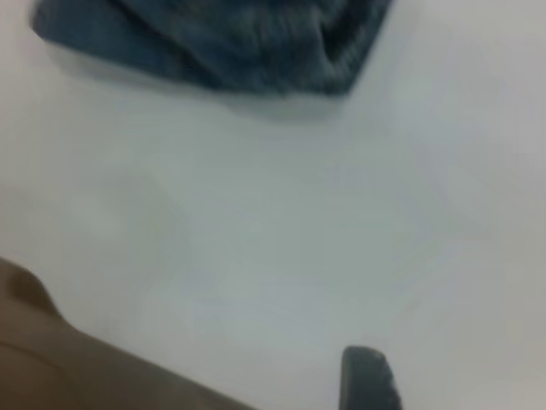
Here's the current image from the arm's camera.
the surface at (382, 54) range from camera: 48 centimeters
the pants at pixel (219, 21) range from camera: 43 centimeters
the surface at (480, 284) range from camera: 43 centimeters
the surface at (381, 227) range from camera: 44 centimeters
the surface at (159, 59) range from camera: 46 centimeters
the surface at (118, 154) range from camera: 46 centimeters
